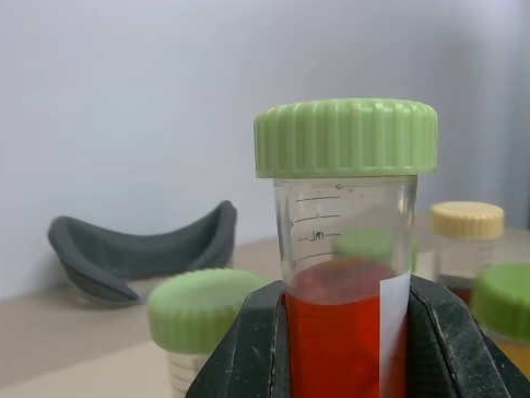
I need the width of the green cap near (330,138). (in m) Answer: Roughly 0.01 m
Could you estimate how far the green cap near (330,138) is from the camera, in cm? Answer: Roughly 7 cm
